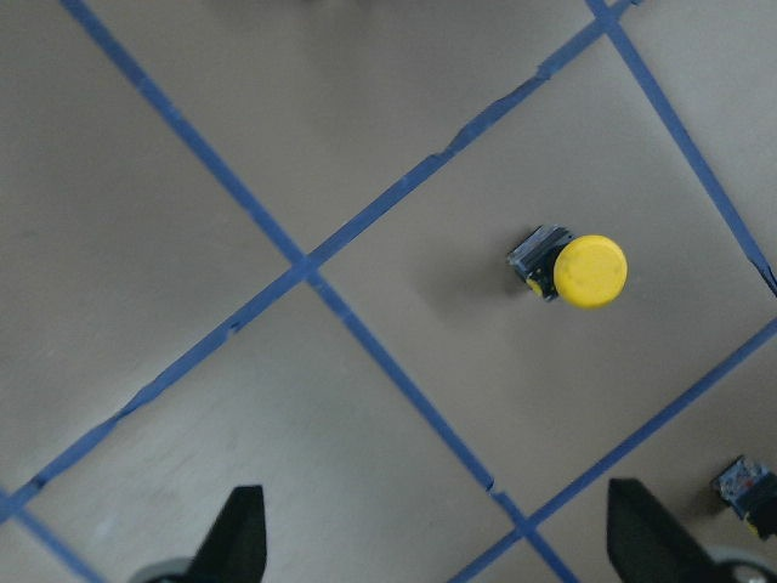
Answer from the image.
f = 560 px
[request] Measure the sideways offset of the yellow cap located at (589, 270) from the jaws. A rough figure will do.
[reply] I'd say 87 mm right.
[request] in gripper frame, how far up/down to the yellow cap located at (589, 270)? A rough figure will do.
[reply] You'd move 54 mm up.
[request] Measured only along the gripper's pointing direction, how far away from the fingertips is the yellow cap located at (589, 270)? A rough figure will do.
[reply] Roughly 129 mm.
